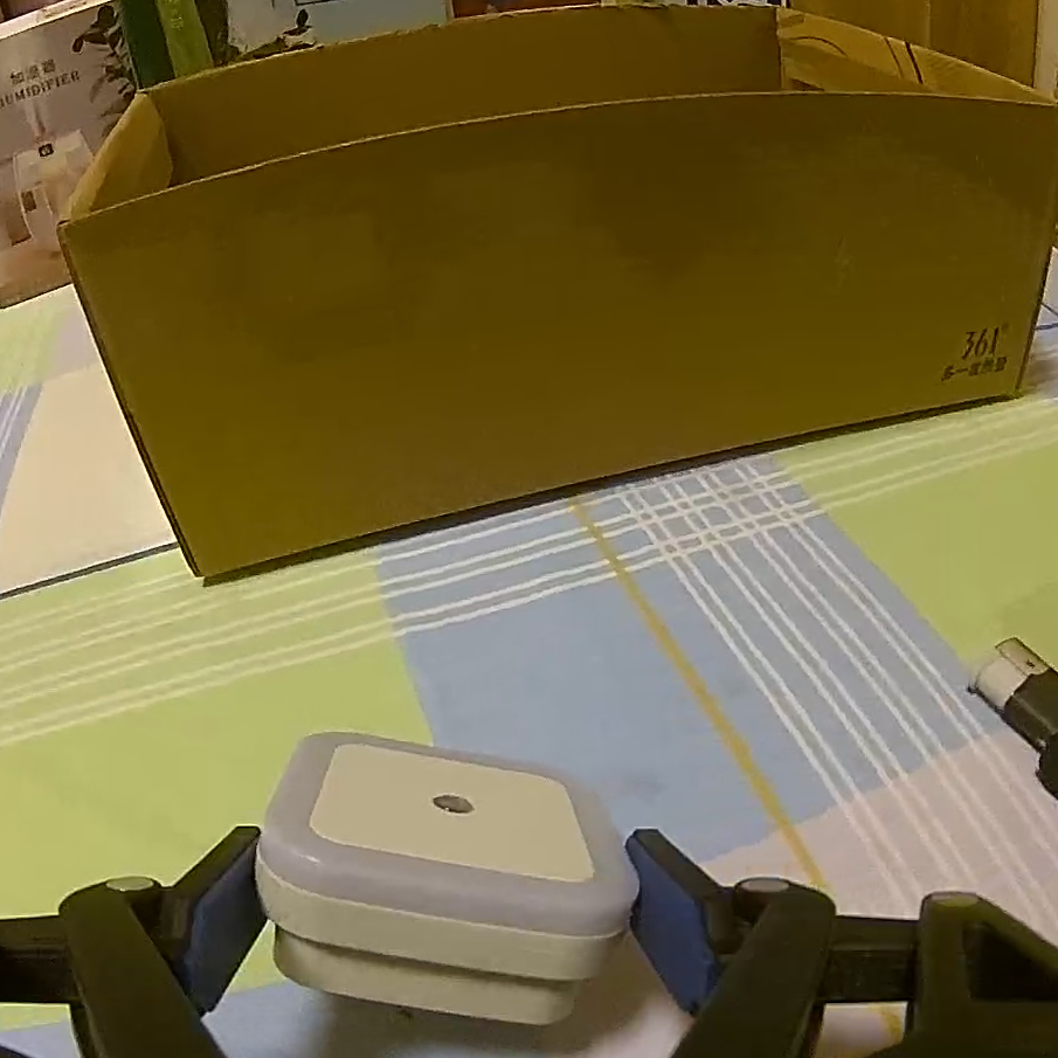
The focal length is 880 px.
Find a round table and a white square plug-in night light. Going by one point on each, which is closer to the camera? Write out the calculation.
Round table: pixel (192, 687), depth ≈ 24.9 cm
White square plug-in night light: pixel (442, 862), depth ≈ 12.2 cm
Compare the depths: 12.2 < 24.9
Closer: white square plug-in night light
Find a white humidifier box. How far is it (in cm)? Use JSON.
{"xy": [27, 149], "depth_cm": 43.5}
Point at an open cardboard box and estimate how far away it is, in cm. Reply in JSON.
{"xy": [566, 336], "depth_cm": 24.4}
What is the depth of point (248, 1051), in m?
0.170
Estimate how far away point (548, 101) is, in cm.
37.2
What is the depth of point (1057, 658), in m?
0.210
